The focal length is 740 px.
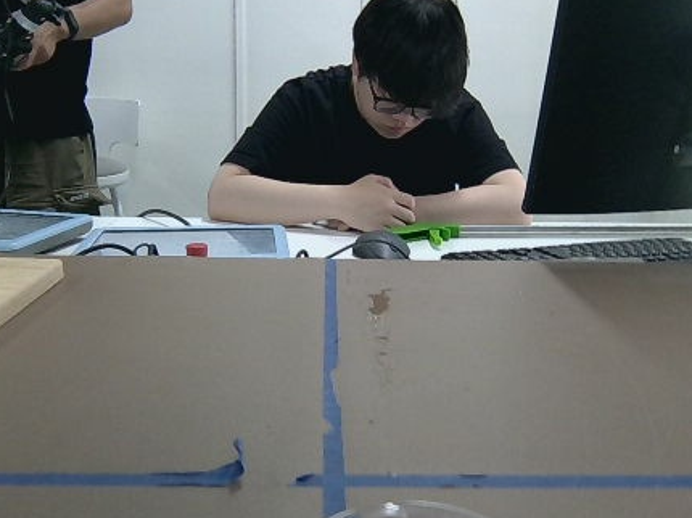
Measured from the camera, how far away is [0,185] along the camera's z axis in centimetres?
167.9

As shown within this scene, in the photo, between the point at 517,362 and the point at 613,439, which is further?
the point at 517,362

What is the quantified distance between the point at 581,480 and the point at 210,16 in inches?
93.79

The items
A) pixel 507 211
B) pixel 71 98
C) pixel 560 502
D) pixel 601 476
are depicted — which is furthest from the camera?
pixel 71 98

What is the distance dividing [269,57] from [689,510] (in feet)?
7.779

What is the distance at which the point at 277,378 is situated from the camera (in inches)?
17.92

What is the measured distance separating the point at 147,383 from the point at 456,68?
0.968 meters

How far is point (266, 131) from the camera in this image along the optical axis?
1397 mm

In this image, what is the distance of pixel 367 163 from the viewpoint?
1.419 metres

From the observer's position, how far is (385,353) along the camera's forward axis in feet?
1.641

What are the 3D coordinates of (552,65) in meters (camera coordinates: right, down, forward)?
(0.204, -0.192, 0.737)

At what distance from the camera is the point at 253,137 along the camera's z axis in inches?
54.93

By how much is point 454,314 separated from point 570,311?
3.71 inches

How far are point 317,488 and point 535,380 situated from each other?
181mm

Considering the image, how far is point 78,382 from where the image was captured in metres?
0.442

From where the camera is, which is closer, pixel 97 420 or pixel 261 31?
pixel 97 420

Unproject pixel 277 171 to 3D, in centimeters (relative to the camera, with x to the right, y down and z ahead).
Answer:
(-12.8, -16.4, 138.7)

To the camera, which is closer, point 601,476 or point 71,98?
point 601,476

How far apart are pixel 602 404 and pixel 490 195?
0.928 m

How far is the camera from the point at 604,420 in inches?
16.19

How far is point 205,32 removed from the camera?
2.492 meters

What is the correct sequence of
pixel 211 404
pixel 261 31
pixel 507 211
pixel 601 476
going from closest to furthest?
1. pixel 601 476
2. pixel 211 404
3. pixel 507 211
4. pixel 261 31

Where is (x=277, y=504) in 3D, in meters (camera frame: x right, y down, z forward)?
(-0.030, 0.108, 0.326)
